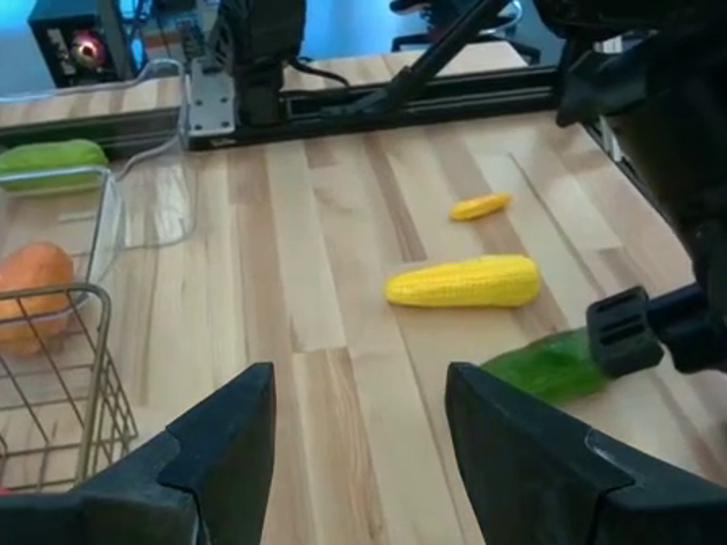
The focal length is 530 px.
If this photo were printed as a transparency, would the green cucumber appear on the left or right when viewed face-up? Right
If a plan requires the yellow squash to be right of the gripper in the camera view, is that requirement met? Yes
